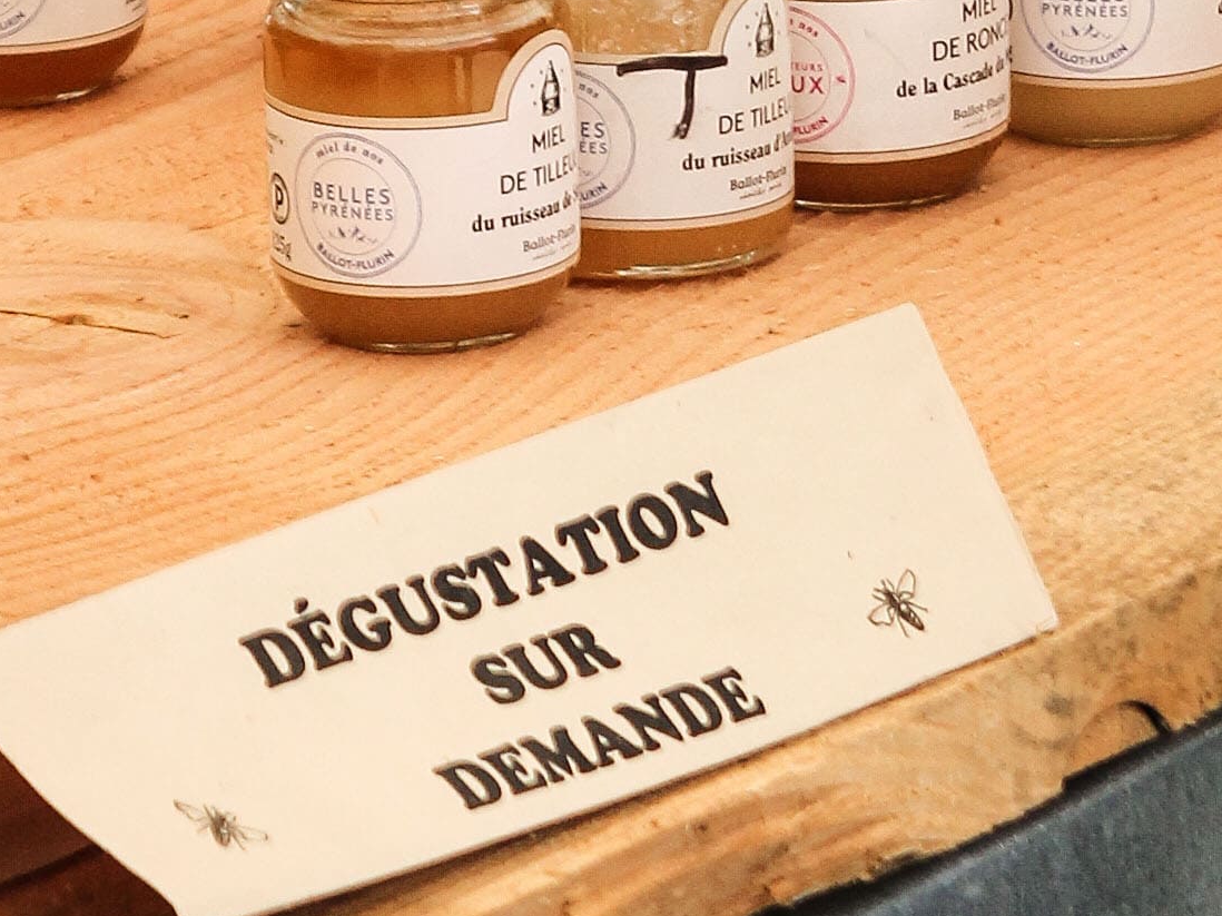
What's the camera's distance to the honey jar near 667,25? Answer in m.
About 1.42m.
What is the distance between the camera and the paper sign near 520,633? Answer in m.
About 1.23m.
